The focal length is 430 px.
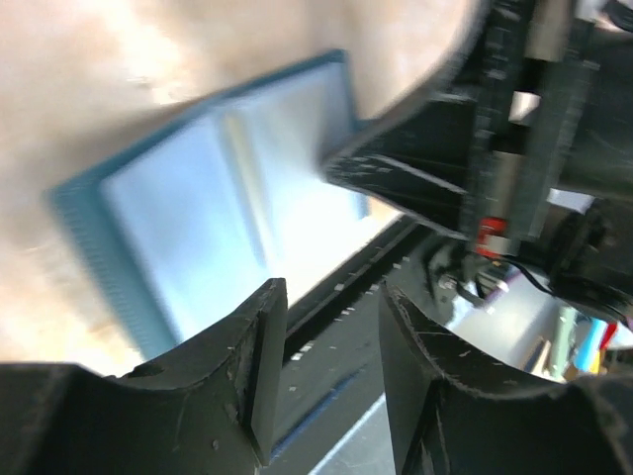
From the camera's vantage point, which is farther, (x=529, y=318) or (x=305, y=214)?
(x=529, y=318)

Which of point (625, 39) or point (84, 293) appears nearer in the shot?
point (625, 39)

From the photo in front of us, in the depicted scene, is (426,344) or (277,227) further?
(277,227)

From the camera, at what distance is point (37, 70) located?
0.475 feet

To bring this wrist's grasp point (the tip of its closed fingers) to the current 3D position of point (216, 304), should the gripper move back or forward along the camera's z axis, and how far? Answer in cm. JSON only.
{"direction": "forward", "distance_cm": 7.2}

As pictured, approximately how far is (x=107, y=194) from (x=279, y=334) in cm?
9.4

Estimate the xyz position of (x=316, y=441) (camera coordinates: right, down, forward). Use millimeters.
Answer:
(1, 157, 327)

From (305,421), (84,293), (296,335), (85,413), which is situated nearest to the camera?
(85,413)

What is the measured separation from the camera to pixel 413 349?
0.085 metres

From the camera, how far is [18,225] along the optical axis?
15.7 centimetres

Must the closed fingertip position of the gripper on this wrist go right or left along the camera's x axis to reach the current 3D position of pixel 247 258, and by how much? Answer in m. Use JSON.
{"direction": "left", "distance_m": 0.040}

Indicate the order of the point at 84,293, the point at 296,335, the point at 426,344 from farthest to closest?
1. the point at 296,335
2. the point at 84,293
3. the point at 426,344

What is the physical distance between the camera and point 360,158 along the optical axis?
0.201 meters

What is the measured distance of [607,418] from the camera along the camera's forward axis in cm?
3.0

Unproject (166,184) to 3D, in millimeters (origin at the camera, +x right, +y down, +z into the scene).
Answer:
(-63, -22, 180)

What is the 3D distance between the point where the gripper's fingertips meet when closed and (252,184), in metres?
0.086

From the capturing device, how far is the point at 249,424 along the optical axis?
8.2 centimetres

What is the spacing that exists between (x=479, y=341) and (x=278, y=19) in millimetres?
410

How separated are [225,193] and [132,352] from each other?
0.289ft

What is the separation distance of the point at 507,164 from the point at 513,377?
99 mm

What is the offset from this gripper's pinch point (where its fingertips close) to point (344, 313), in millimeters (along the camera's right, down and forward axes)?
(15, 34, 152)

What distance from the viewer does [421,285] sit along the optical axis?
0.352 metres

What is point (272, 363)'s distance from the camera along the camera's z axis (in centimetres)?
11.1

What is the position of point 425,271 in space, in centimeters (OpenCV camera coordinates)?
(9.0, 2.8, 34.8)

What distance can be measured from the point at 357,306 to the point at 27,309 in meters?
0.201

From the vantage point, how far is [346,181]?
0.708 feet

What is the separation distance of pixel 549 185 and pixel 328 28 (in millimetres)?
133
